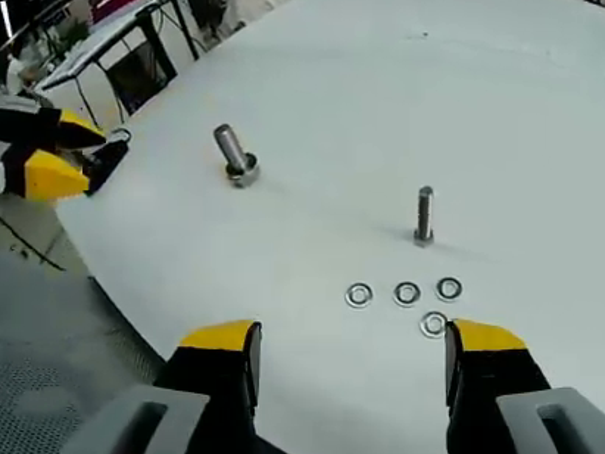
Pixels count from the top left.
For the spot at 321,5 versus the spot at 125,168, the deeper object is the spot at 321,5.
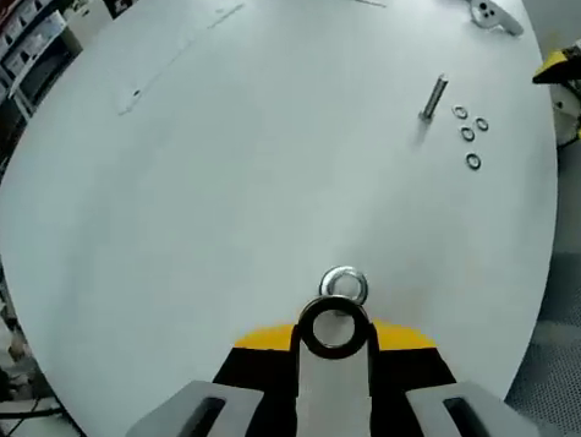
For the spot at 330,127 versus the spot at 226,23, the deeper object is the spot at 226,23.
